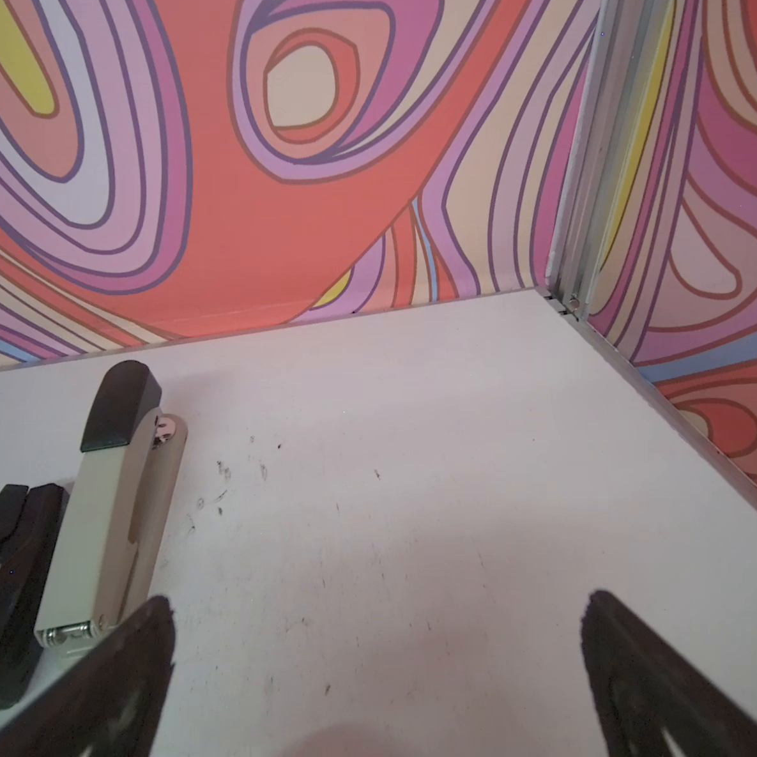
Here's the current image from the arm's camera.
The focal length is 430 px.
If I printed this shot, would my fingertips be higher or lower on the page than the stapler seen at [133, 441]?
lower
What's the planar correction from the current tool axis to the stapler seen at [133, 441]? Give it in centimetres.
14.1 to the left, then 5.1 down
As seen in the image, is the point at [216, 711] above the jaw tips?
no
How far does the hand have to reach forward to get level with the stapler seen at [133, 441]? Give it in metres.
0.134
